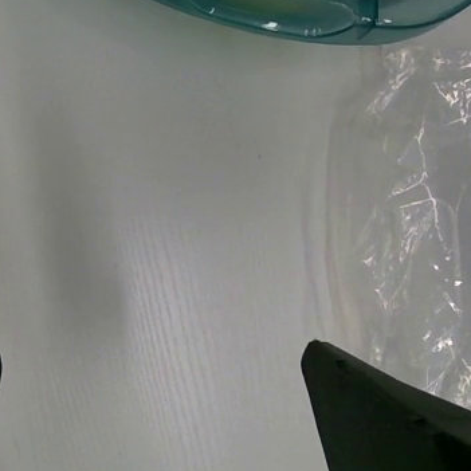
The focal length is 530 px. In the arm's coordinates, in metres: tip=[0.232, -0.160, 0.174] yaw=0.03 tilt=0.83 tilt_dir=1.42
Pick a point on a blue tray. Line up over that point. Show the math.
Blue tray: at (342, 11)
Where the gripper would land: (102, 305)
Gap right in the image ≈ 0.103 m
Gap up in the image ≈ 0.145 m
Image right, in the arm's axes = (cos(yaw), sin(yaw)) = (cos(0.03), sin(0.03)) = (1.000, 0.030)
Image up, in the arm's axes = (-sin(yaw), cos(yaw)) = (-0.030, 1.000)
Move = gap right · image right + gap up · image up = 0.103 · (1.000, 0.030) + 0.145 · (-0.030, 1.000) = (0.099, 0.148) m
Target = tip + move = (0.232, -0.160) + (0.099, 0.148) = (0.331, -0.012) m
Length of the move = √(0.099² + 0.148²) = 0.178 m
Lined up to begin with (within 0.02 m)? 0.178 ≥ 0.02, so no
